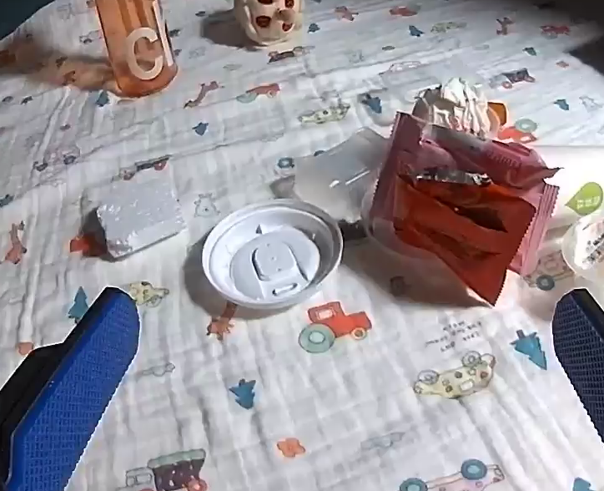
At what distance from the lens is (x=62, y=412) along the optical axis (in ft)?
0.273

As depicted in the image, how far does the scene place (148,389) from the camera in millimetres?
303

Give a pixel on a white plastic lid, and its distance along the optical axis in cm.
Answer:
(272,252), 36.3 cm

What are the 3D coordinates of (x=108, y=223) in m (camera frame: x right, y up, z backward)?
(-0.146, 0.012, -0.368)

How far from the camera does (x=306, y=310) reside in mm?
332

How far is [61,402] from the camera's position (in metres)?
0.083

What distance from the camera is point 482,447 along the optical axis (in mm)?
251

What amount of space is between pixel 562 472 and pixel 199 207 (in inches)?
12.51

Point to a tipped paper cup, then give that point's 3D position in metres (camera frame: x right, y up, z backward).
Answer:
[589,181], at (0.190, 0.036, -0.301)

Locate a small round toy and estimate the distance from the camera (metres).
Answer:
[268, 10], 0.533 metres

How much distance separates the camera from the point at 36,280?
0.370m

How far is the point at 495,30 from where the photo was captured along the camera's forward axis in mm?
555

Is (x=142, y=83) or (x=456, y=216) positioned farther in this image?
(x=142, y=83)

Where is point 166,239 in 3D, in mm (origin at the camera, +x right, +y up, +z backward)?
(-104, 3, -387)

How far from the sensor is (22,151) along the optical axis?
48.9 cm

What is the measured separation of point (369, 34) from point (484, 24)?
5.80 inches

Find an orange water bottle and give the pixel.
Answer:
(130, 10)

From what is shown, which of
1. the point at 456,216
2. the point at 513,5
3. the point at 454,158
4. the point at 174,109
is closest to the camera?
the point at 456,216

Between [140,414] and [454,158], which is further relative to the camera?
[454,158]

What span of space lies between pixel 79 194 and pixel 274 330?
0.232 m

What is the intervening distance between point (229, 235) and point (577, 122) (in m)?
0.330
